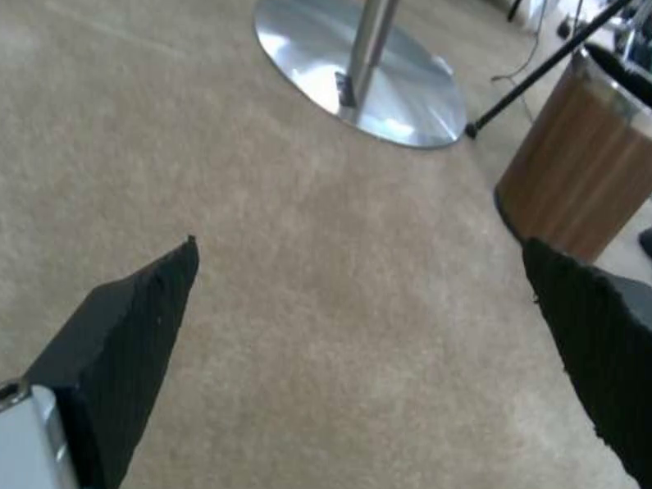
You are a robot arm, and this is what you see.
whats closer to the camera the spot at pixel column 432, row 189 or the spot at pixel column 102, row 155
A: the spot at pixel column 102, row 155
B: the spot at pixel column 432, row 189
A
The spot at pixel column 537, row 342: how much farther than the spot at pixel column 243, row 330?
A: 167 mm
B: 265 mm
A
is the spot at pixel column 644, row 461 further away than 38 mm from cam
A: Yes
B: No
A
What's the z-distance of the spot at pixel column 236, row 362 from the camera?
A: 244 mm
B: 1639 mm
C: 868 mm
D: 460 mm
D
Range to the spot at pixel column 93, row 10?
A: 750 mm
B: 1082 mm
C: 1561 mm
A
